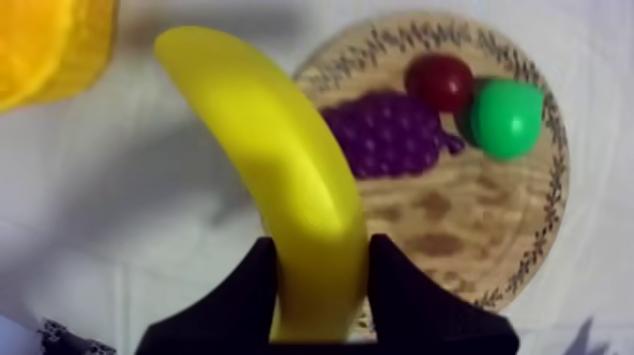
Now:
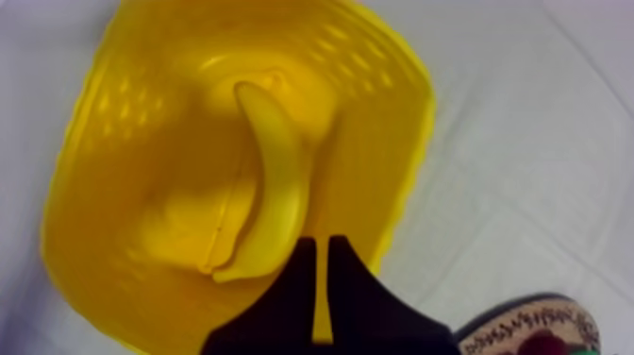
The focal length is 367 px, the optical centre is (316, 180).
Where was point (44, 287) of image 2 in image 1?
out of view
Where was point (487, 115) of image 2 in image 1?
out of view
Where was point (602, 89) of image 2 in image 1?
out of view
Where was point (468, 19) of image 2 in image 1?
out of view
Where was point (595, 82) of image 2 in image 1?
out of view
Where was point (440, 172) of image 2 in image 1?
out of view
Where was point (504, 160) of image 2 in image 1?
out of view
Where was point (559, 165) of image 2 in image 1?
out of view
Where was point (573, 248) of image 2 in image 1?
out of view
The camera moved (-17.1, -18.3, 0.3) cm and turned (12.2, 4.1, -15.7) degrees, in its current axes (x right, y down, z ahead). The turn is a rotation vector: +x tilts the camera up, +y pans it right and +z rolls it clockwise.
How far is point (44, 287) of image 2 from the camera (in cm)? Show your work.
In image 1: out of view, so can't triangulate
Depth: about 27.2 cm
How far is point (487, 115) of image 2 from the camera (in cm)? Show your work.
In image 1: out of view, so can't triangulate
Depth: about 32.2 cm
